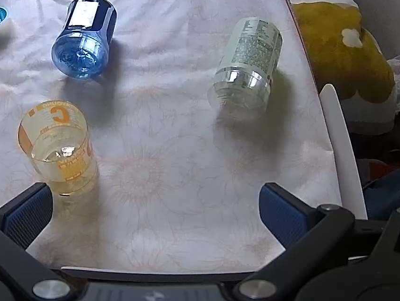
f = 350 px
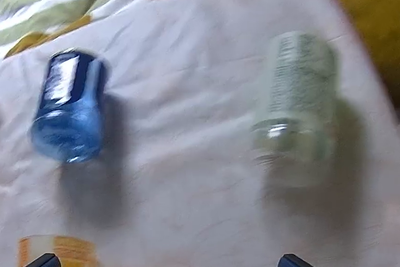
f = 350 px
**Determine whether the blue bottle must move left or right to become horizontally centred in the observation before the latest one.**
Right.

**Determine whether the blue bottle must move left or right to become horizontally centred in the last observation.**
Right.

